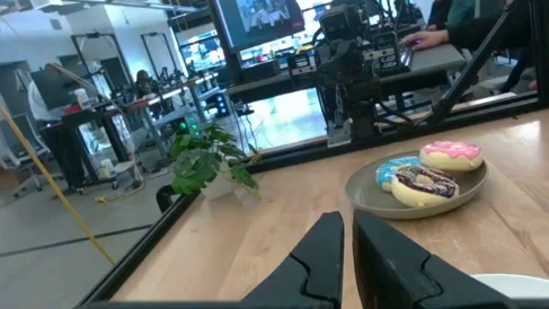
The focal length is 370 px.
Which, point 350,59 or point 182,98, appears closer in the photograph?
point 350,59

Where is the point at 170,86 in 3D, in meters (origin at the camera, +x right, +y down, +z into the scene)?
(-1.239, -0.825, 4.555)

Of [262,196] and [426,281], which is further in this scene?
[262,196]

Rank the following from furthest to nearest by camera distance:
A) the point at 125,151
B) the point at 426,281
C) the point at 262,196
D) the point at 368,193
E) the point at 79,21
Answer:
the point at 79,21
the point at 125,151
the point at 262,196
the point at 368,193
the point at 426,281

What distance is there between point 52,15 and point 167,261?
5.395 metres

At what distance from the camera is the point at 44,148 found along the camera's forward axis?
435.2 centimetres

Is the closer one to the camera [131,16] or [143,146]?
[143,146]

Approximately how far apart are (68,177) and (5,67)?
166.0cm

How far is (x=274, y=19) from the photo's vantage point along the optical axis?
4.653 ft

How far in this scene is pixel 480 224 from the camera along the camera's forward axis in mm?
379

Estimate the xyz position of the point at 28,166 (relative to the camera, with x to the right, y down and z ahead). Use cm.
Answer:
(-302.6, 14.8, 479.9)

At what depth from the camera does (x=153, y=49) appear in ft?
16.377

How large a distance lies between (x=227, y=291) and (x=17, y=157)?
5.426 meters

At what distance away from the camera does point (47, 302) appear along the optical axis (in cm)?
221.1

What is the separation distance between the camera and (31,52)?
4757 mm

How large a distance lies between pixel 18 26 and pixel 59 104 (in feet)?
4.624

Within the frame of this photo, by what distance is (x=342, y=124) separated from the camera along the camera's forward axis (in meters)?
0.777

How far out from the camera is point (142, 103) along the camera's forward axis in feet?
14.222

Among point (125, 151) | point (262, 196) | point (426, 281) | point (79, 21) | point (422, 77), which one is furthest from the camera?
point (79, 21)

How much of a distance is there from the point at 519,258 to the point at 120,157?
4424mm

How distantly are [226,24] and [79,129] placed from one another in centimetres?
354.8

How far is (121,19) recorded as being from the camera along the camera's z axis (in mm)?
5016

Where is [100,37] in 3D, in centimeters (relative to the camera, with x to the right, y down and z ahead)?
(-214.5, -145.4, 475.1)
